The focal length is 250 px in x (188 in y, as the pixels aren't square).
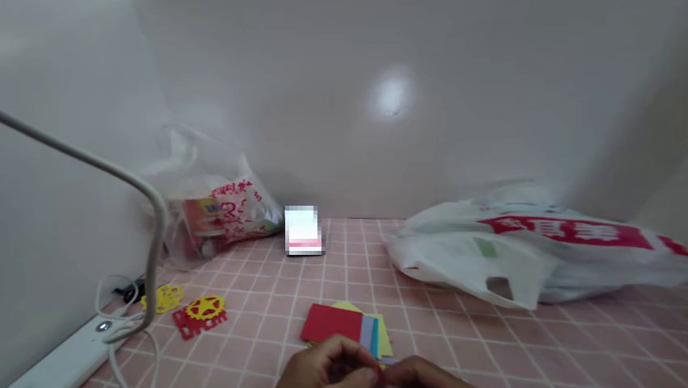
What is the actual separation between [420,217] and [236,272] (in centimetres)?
39.3

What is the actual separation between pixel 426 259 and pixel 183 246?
0.421 m

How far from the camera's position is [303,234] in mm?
545

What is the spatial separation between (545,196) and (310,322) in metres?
0.550

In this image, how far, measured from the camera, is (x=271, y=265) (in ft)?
1.488

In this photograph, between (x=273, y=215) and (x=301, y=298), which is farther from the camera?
(x=273, y=215)

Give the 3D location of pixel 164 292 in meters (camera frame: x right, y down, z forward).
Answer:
(-0.307, 0.227, 0.352)

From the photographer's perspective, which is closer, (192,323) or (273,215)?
(192,323)

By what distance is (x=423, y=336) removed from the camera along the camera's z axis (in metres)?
0.337

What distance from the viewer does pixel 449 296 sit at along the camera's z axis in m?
0.418

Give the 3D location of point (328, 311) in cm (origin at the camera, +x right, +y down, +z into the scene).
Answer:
(-2.0, 22.5, 34.8)

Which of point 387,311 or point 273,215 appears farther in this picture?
point 273,215

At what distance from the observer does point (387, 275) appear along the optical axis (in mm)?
456

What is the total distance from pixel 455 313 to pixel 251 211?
1.248 ft

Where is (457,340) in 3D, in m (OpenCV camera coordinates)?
(0.139, 0.244, 0.340)

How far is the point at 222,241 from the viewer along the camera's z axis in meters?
0.466

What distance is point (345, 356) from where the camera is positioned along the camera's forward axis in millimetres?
238

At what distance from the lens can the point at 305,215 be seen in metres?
0.575

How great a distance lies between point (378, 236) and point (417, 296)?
0.663ft

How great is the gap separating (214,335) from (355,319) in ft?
0.662

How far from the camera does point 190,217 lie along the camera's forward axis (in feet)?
1.391
